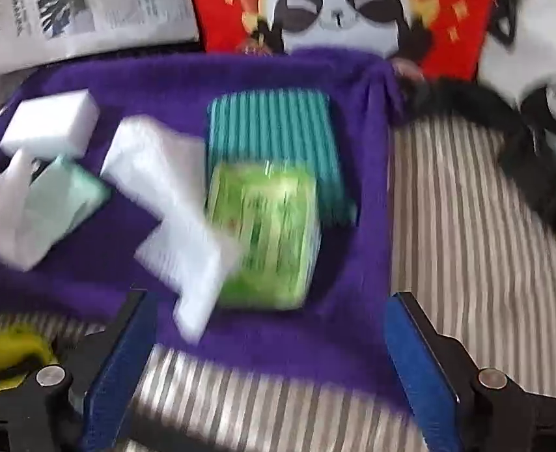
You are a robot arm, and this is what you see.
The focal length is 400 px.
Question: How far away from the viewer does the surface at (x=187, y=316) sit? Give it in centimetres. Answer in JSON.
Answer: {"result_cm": 17.6}

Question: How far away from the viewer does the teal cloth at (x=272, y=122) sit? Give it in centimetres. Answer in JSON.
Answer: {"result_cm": 27.2}

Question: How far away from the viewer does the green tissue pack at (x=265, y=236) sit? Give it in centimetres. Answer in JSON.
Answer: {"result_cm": 20.8}

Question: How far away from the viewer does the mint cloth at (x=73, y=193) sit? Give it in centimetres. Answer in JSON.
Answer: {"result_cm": 26.8}

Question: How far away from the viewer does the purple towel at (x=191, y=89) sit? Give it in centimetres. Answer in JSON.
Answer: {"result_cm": 31.4}

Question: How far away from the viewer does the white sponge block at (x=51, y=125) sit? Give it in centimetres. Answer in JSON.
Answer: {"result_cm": 28.2}

